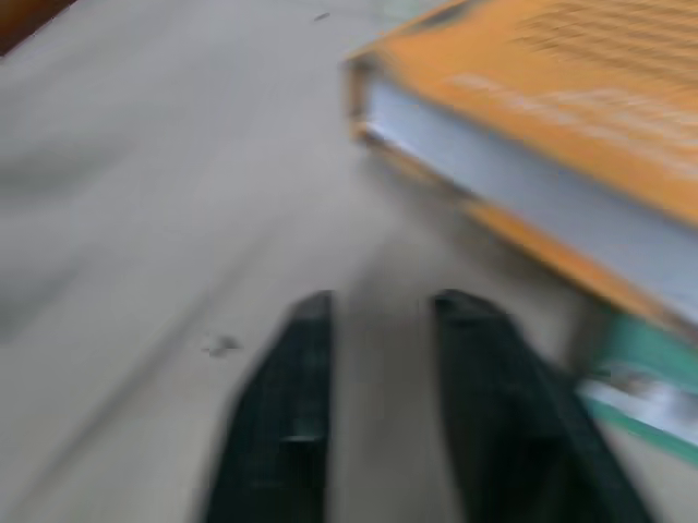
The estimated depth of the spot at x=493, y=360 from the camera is 7 centimetres.
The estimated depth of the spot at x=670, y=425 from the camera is 10 centimetres.
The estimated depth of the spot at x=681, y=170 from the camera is 9 centimetres.
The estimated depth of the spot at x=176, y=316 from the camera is 15 centimetres.
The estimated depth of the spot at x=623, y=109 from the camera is 11 centimetres.
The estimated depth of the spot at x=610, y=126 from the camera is 10 centimetres.
